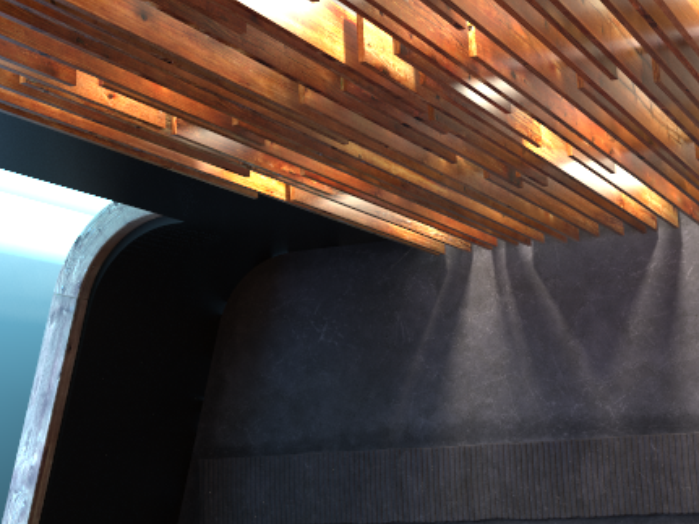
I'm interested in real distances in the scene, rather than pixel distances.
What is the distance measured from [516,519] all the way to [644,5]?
16.3 feet

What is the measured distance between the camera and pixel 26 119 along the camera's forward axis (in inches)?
211

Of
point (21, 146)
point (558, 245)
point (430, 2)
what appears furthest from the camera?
point (558, 245)

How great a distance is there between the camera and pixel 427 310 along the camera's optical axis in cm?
918

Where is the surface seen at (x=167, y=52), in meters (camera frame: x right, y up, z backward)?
(-0.59, 0.68, -4.60)

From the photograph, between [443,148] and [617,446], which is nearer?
[443,148]

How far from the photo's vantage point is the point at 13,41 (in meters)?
4.40

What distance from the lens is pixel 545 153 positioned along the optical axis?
649 cm

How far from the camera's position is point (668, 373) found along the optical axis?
8.51 meters

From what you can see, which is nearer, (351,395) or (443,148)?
(443,148)

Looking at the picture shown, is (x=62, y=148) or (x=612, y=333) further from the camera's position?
(x=612, y=333)

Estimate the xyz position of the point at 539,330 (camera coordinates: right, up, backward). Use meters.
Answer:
(1.16, -0.41, -8.86)

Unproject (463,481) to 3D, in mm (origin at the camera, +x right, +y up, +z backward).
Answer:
(693, -1328, -8930)

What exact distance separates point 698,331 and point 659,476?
86 centimetres

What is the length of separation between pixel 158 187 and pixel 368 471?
9.21 feet

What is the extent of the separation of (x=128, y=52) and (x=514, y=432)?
4.88 metres

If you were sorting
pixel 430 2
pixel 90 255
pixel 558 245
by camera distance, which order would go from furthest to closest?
1. pixel 558 245
2. pixel 90 255
3. pixel 430 2

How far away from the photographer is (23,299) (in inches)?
385

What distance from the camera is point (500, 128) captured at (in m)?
5.90

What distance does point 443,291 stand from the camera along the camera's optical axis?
9.15 meters

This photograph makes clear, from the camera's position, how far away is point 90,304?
8.41 m

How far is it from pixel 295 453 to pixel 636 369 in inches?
90.7

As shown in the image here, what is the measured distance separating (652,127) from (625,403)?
293 centimetres
